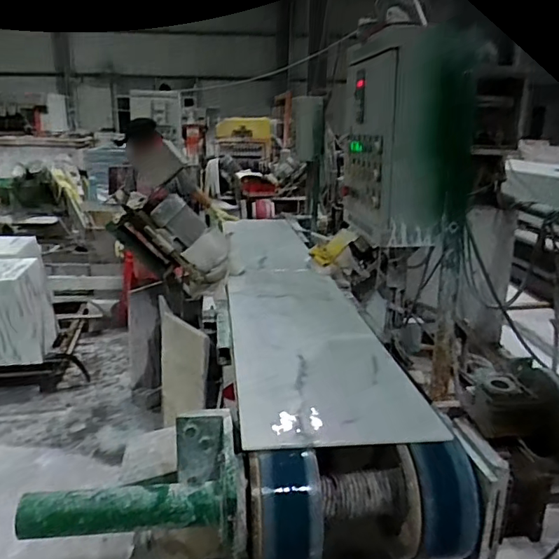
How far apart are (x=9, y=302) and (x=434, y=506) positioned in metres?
2.179

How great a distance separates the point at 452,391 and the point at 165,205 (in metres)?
1.370

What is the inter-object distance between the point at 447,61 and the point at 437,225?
1.198 ft

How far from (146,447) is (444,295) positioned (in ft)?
3.538

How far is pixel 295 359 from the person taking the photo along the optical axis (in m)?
1.447

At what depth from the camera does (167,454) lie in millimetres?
1619

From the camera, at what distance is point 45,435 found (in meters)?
2.281

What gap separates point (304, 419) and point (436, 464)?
0.286 m

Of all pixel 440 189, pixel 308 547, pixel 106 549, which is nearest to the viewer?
pixel 308 547

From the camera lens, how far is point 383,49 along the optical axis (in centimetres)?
121.1

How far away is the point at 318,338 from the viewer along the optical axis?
1.607m

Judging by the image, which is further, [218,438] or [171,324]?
[171,324]

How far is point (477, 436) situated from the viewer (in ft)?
3.868

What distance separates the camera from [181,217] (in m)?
2.162

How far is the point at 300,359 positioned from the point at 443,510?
0.534 m

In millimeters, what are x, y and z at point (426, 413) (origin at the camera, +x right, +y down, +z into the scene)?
(326, 298, 1163)

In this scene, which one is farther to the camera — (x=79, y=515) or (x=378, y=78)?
(x=378, y=78)

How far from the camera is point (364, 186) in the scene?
1.354 m

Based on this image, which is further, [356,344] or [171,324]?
[171,324]

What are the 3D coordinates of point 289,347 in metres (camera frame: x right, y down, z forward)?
(0.030, 0.200, 1.533)

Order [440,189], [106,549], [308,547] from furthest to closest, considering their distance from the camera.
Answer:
[106,549] → [440,189] → [308,547]

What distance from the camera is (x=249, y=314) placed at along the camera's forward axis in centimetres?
179.9

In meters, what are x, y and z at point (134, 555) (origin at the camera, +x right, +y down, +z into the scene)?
(-0.476, 0.902, 1.712)
